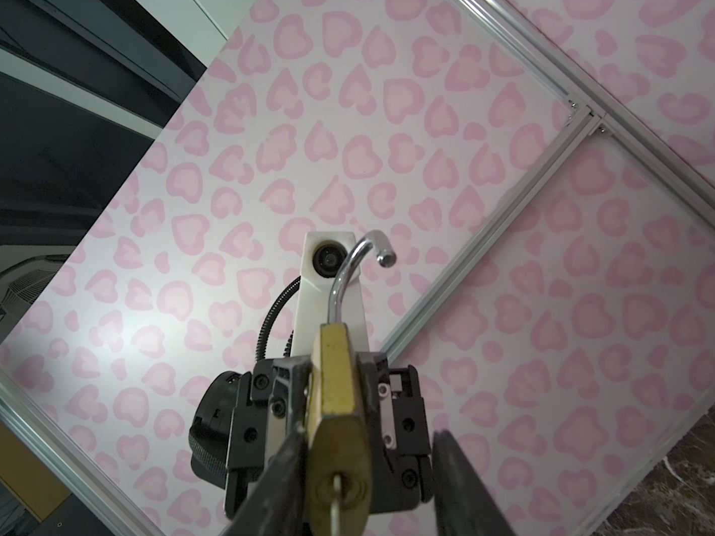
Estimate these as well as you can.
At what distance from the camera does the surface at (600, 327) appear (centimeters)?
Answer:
55.4 cm.
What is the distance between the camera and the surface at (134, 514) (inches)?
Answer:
25.2 in.
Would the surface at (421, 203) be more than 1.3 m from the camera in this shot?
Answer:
No.
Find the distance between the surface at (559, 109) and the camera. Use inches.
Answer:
21.1 in.
